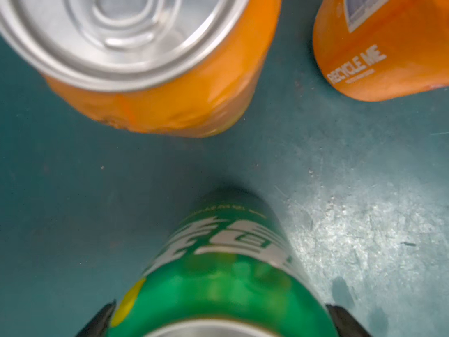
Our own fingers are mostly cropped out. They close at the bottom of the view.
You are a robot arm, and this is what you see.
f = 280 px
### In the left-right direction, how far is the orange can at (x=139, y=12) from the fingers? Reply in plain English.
Measured left/right from the fingertips, the orange can at (x=139, y=12) sits 1.5 centimetres left.

